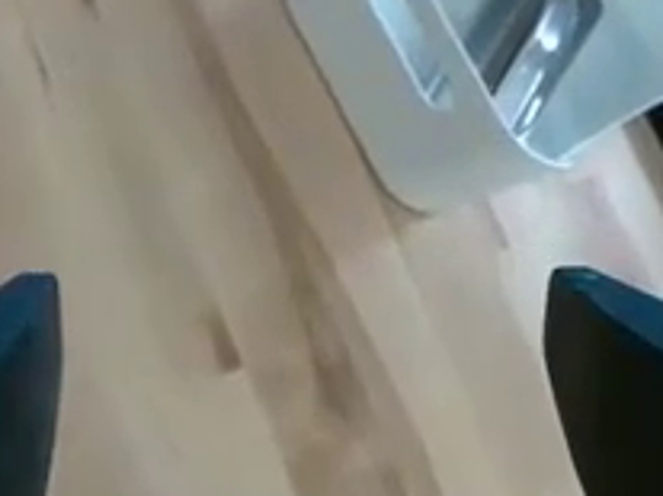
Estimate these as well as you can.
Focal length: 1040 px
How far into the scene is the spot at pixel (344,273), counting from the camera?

41.1 cm.

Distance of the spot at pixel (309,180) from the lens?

41.4 cm.

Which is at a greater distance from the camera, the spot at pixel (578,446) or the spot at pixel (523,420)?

The spot at pixel (523,420).

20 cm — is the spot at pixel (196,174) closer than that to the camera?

No.

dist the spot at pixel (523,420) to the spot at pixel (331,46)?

17.0 cm.

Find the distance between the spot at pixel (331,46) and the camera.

41.9 cm.

